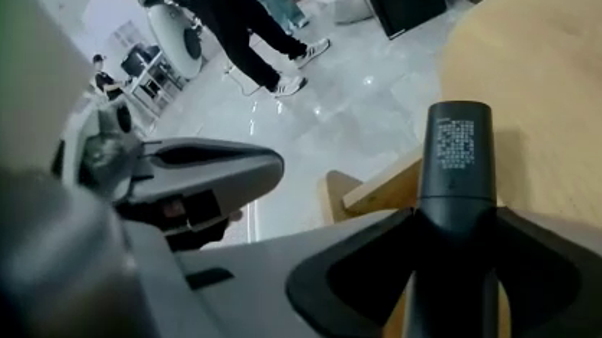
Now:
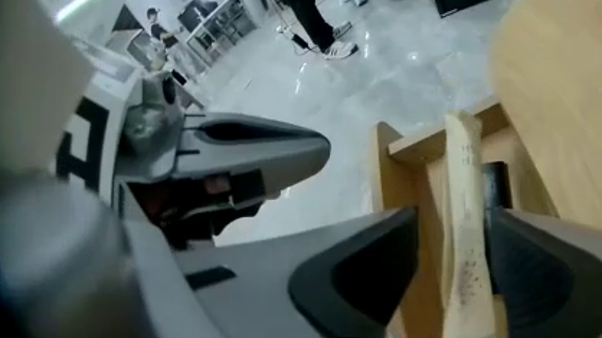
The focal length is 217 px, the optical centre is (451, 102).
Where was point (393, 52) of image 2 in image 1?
[345, 81]
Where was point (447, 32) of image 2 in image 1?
[397, 54]
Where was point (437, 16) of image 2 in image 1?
[385, 39]
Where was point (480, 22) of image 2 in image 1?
[429, 40]
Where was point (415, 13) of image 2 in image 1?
[363, 38]
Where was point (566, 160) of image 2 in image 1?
[545, 186]
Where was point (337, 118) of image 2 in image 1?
[295, 157]
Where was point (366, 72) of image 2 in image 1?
[318, 106]
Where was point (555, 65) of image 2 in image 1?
[513, 79]
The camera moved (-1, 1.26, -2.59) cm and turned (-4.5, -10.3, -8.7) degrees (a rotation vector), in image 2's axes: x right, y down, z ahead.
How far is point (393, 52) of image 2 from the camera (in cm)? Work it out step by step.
Match in image 1: (345, 81)
Lens distortion: too large to triangulate
Depth ≈ 113.0 cm
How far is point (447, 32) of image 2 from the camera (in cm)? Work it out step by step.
Match in image 1: (397, 54)
Lens distortion: small
Corrected for the turn = (397, 54) rotated by (4.5, 10.3, 8.7) degrees = (445, 33)
Parallax in x = 445 - 447 = -2 px, too small to triangulate
Depth ≈ 111.4 cm
